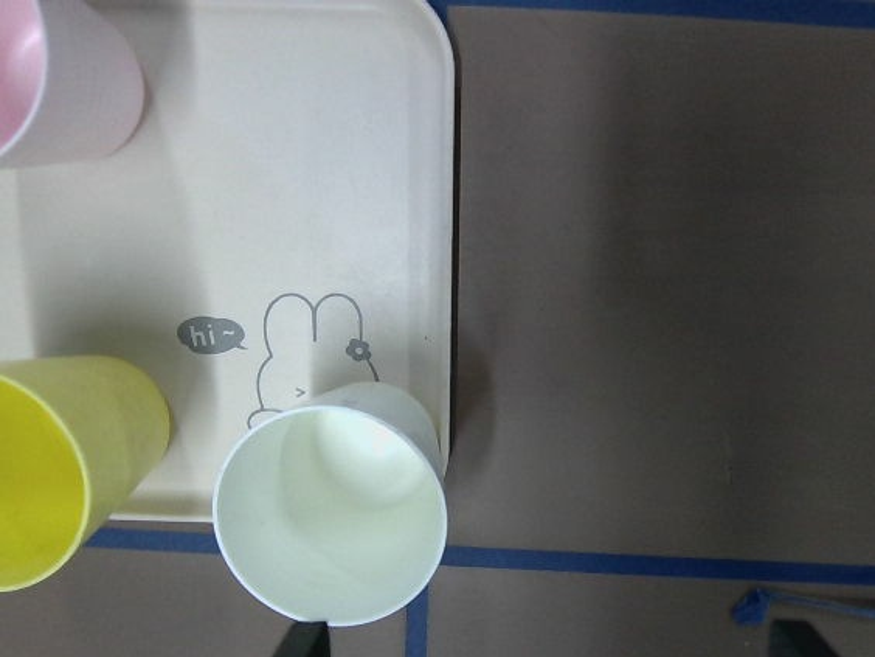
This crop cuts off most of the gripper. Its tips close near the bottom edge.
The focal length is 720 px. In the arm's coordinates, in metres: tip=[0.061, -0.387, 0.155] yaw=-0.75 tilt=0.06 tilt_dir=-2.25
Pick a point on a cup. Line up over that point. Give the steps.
Cup: pixel (329, 496)
Going straight down, the gripper lands at: (529, 443)
Offset right in the image ≈ -0.088 m
Offset up in the image ≈ -0.020 m
Image right, in the arm's axes = (cos(yaw), sin(yaw)) = (cos(-0.75), sin(-0.75)) = (0.732, -0.682)
Image up, in the arm's axes = (-sin(yaw), cos(yaw)) = (0.682, 0.732)
Move = offset right * image right + offset up * image up = -0.088 * (0.732, -0.682) + (-0.020) * (0.682, 0.732) = (-0.078, 0.045) m
Goal = tip + move = (0.061, -0.387) + (-0.078, 0.045) = (-0.017, -0.342) m
Length of the move = sqrt((-0.078)^2 + 0.045^2) = 0.090 m
Lined up already (within 0.02 m)? 0.090 >= 0.02, so no
